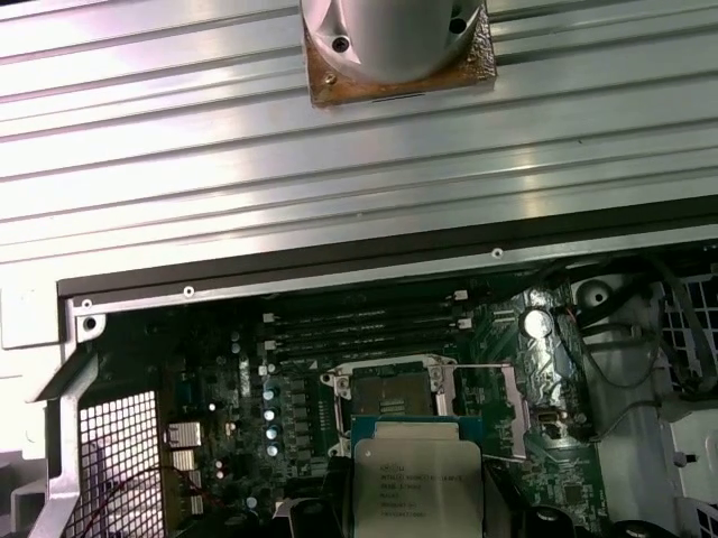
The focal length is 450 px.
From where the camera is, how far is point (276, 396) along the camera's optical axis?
1.107 feet

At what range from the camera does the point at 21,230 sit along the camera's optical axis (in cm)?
40.2

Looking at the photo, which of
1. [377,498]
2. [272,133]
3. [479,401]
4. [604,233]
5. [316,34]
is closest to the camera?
[377,498]

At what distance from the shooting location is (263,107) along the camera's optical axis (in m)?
0.392

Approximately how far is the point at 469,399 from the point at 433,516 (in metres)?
0.190

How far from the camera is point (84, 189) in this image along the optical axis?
0.400 m

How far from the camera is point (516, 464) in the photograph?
0.320 m

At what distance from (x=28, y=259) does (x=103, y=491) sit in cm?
25.1

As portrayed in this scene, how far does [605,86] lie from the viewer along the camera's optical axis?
370 millimetres

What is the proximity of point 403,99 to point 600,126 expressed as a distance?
0.544ft

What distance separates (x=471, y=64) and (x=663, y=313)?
0.241 metres

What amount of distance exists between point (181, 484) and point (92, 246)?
22.1 cm

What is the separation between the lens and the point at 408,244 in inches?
7.66

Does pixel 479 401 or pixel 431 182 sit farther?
pixel 431 182

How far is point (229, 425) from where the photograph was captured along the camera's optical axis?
340 mm

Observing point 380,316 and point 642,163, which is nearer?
point 380,316

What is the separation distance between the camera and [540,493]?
12.48 inches

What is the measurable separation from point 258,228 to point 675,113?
0.360 meters

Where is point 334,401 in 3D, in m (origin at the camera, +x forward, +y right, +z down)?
(0.329, -0.018, 0.095)

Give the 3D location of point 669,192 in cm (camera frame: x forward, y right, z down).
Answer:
(36.0, 25.2, -6.6)

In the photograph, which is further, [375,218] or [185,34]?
[185,34]

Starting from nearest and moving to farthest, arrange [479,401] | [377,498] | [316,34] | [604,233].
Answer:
[377,498] < [604,233] < [479,401] < [316,34]

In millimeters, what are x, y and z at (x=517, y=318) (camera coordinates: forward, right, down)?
(332, 118, 34)
